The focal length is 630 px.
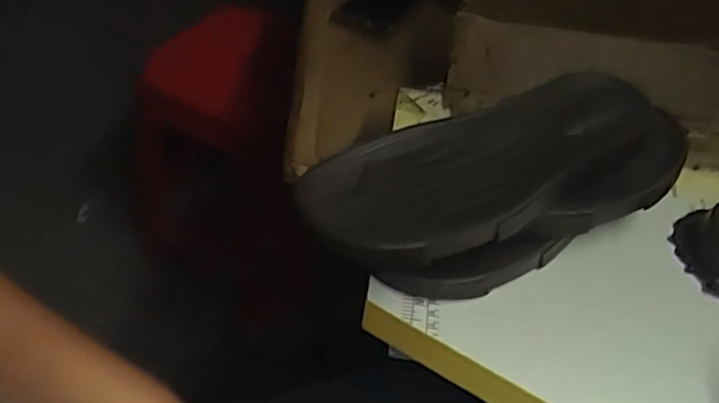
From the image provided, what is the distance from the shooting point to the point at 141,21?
122.2 centimetres

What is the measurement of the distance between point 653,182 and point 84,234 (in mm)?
1304

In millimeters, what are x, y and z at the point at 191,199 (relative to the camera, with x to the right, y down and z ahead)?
(-364, -5, 1350)

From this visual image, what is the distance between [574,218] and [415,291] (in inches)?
5.02

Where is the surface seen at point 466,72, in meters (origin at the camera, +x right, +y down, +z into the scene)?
(0.102, -0.123, 0.596)

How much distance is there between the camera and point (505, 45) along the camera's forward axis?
0.590 meters

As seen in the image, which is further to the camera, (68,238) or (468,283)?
(68,238)

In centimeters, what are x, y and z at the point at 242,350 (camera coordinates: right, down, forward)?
(-27.9, 35.7, 149.3)

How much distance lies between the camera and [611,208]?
45.8cm

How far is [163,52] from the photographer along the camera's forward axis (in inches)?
46.12

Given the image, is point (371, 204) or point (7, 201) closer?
point (371, 204)

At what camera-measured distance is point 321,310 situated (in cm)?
140.4

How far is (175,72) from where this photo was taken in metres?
1.185

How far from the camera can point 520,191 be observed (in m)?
0.408

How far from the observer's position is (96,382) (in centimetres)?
35.9

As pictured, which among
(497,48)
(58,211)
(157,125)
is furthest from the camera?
(58,211)

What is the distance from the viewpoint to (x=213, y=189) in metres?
1.313

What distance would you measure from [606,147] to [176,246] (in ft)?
3.717

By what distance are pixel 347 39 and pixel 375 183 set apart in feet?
1.317

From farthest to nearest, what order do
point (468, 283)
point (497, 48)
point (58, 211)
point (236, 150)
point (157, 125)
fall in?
1. point (58, 211)
2. point (157, 125)
3. point (236, 150)
4. point (497, 48)
5. point (468, 283)

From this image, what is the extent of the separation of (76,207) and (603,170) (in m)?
1.255

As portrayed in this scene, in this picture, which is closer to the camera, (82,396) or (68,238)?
(82,396)

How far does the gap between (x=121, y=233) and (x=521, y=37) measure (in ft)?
3.657
